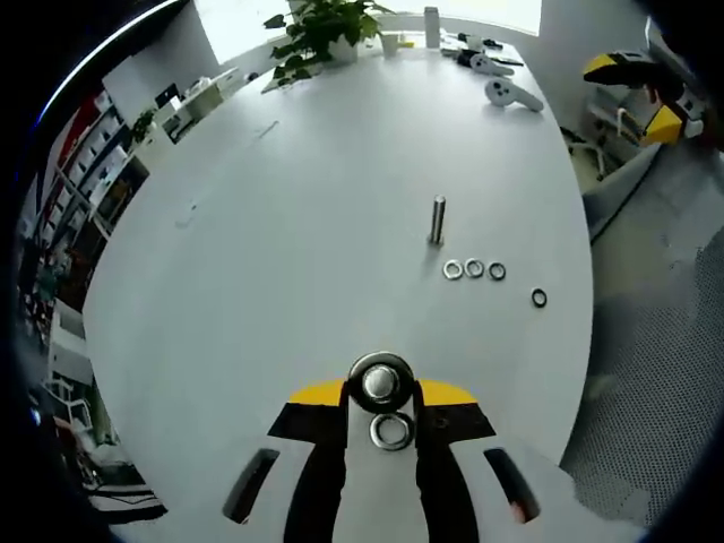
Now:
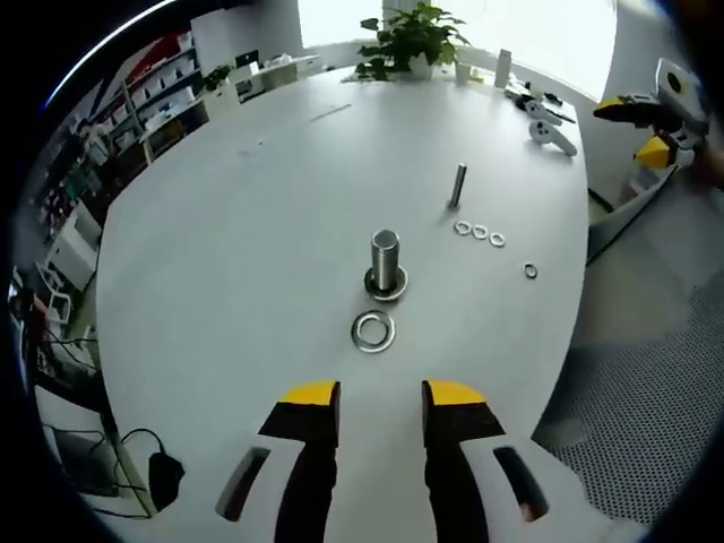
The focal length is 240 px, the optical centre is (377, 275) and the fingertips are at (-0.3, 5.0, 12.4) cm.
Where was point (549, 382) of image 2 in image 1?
[573, 406]
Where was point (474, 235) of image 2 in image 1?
[468, 275]
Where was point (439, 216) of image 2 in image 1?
[422, 259]
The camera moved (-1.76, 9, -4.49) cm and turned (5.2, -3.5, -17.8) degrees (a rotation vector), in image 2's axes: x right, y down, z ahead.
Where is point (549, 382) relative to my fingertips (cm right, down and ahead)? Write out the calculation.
In image 1: (573, 406)
Lens distortion: too large to triangulate
Depth ≈ 15.7 cm
Right of the camera ≈ 15.3 cm
Down from the camera ≈ 9.6 cm
From the fingertips = (right, down, depth) − fingertips = (15.3, 9.6, 15.7) − (-0.3, 5.0, 12.4) = (15.6, 4.6, 3.3) cm
If I closed now, would that point be between the fingertips? no
